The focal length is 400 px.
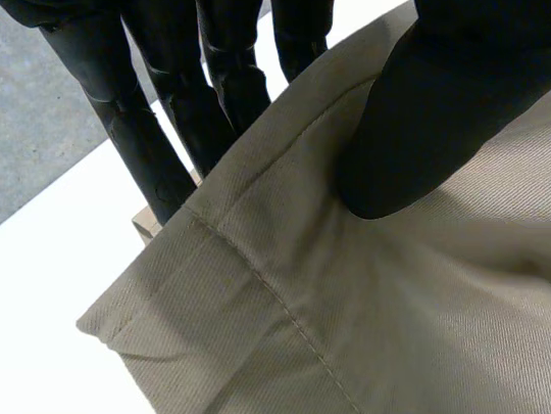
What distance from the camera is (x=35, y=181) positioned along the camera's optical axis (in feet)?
2.000

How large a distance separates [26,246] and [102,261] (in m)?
0.165

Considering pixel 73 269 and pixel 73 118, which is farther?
pixel 73 118

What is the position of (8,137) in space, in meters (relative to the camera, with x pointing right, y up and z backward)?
(-0.378, 0.098, -0.577)

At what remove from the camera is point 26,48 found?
0.565m

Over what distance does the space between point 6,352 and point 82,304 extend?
8.0 cm

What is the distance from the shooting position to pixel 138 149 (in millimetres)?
129

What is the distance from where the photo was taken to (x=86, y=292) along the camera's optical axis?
1.238ft

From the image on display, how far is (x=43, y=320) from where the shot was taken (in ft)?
1.228

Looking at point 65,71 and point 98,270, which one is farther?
point 65,71

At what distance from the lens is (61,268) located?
0.422 meters

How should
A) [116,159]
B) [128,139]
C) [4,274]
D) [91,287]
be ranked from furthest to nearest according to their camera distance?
[116,159] > [4,274] > [91,287] > [128,139]

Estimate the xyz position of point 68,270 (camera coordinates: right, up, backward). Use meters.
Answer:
(-0.213, -0.066, -0.414)

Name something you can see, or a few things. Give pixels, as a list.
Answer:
- hem (213, 284)

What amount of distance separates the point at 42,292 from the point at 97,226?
0.087 meters

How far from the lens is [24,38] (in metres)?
0.561

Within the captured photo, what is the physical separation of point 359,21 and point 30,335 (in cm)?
50.2

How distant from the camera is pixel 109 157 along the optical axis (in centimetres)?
58.1
